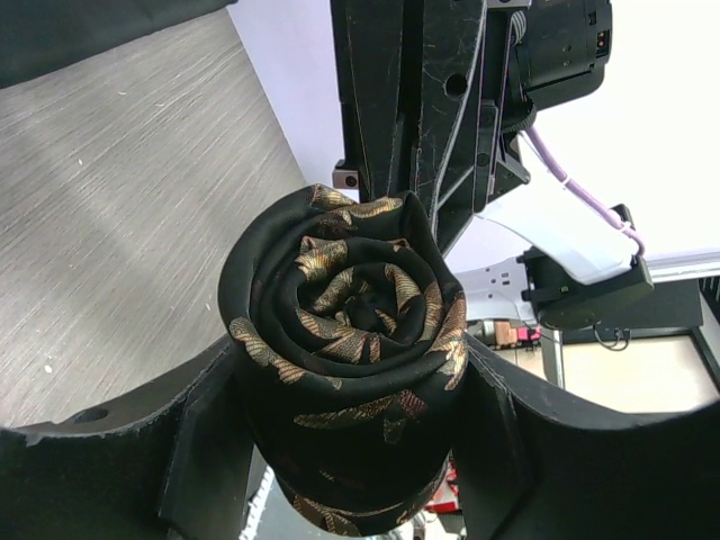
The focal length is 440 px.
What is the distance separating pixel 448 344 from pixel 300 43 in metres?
0.684

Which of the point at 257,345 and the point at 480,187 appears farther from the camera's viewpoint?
the point at 480,187

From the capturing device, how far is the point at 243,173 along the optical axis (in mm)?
609

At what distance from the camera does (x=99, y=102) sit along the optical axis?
404mm

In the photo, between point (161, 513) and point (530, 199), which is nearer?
point (161, 513)

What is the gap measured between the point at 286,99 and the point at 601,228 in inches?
20.96

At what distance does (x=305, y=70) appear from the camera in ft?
2.264

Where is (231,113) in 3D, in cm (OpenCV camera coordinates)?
(-17.8, -21.8, 60.2)

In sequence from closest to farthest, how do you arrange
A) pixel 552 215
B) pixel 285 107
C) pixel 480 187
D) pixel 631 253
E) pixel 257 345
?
pixel 257 345
pixel 480 187
pixel 552 215
pixel 631 253
pixel 285 107

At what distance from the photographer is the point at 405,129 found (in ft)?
0.538

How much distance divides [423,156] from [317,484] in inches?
4.35

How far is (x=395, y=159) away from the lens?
16.3 cm

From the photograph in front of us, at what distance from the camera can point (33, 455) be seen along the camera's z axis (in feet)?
0.148

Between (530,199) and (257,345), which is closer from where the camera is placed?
(257,345)

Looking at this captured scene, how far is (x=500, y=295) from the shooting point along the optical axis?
1.617 ft

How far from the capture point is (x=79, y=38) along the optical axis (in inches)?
15.06

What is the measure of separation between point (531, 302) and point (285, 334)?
429 millimetres

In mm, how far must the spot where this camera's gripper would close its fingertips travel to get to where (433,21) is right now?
109

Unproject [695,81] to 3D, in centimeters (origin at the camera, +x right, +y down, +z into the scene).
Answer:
(44.7, -25.5, 58.4)

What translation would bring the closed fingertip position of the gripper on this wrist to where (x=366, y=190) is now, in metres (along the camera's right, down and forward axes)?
(0.005, -0.049, 0.016)

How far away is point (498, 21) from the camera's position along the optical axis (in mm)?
179

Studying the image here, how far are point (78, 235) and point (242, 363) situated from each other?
0.347 m

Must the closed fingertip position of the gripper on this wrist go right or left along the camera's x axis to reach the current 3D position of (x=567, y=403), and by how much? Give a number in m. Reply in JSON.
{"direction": "right", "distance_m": 0.039}

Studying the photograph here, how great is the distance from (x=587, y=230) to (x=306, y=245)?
338 mm

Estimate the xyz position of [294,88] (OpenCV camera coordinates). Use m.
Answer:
(-0.108, -0.297, 0.709)

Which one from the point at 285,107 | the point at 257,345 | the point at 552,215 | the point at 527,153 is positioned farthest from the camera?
the point at 285,107

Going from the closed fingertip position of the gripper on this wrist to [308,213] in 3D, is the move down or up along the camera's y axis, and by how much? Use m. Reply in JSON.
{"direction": "up", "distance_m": 0.035}
